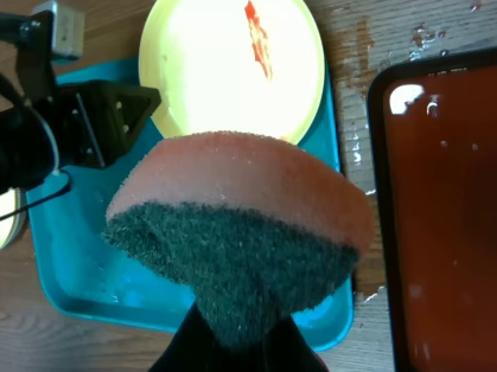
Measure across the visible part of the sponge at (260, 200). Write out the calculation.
Real span ≈ 3.3 cm
Opposite edges: (186, 283), (305, 151)
Span in the image = sqrt((305 - 186)^2 + (283 - 151)^2) = 178 px
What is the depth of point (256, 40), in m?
0.347
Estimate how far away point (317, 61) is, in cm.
31.8
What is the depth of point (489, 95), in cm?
28.5
